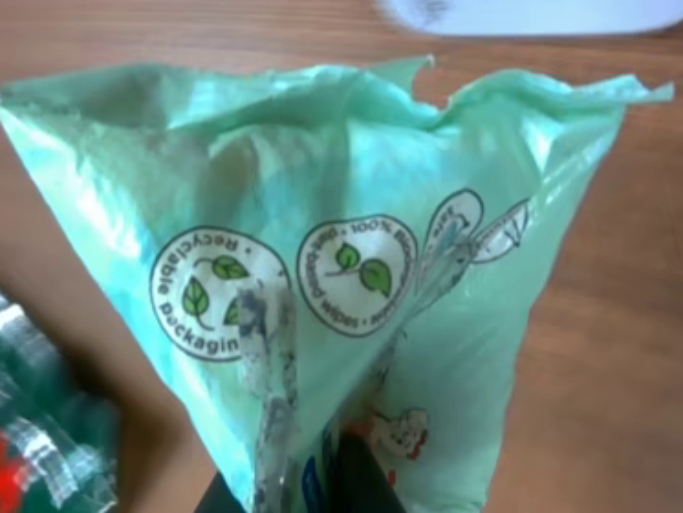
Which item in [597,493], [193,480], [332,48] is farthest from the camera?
[193,480]

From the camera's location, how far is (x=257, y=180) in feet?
0.251

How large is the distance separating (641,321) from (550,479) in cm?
5.7

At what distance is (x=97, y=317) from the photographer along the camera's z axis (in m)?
0.262

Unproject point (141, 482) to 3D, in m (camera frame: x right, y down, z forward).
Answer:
(-0.086, 0.098, 0.253)

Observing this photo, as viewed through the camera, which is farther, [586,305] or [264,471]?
[586,305]

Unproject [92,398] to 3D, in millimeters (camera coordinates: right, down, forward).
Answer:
(-110, 63, 257)

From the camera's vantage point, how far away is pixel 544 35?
0.630 feet

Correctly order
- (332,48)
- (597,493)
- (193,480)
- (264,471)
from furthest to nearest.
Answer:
(193,480) > (332,48) > (597,493) > (264,471)

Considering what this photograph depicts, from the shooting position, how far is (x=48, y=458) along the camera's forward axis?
9.89 inches

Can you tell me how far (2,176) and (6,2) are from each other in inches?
3.45

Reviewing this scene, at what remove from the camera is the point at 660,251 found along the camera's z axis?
0.183 meters

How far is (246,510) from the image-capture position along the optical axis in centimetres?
6.8

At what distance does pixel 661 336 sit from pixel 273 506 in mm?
152

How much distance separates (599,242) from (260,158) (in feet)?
0.472

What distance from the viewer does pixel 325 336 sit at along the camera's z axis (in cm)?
7.6

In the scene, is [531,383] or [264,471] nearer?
[264,471]

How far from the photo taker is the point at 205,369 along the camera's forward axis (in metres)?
0.072

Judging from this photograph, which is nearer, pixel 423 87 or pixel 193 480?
pixel 423 87

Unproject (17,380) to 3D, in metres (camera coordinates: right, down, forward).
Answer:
(-0.145, 0.055, 0.257)

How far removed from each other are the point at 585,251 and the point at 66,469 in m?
0.223

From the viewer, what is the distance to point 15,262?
0.281m

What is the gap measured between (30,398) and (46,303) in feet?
0.147
